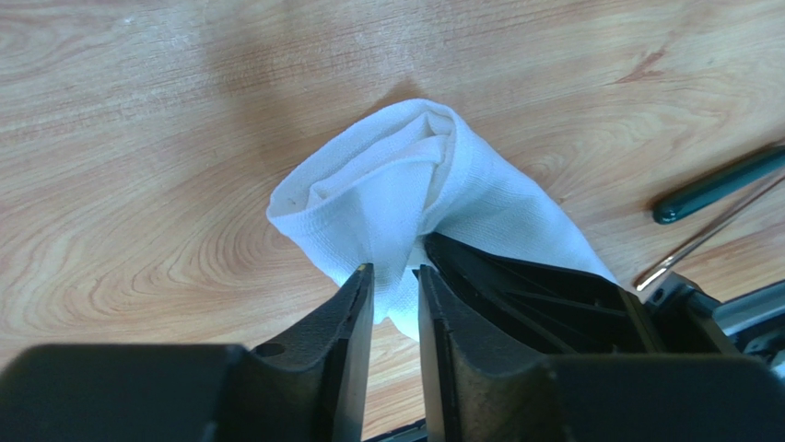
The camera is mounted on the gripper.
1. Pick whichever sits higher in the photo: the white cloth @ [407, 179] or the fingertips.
the white cloth @ [407, 179]
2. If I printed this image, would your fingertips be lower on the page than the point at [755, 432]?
no
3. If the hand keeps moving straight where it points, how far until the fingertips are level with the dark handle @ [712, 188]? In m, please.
0.07
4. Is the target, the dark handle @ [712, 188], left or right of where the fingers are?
right
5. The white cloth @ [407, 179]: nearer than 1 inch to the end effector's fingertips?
no
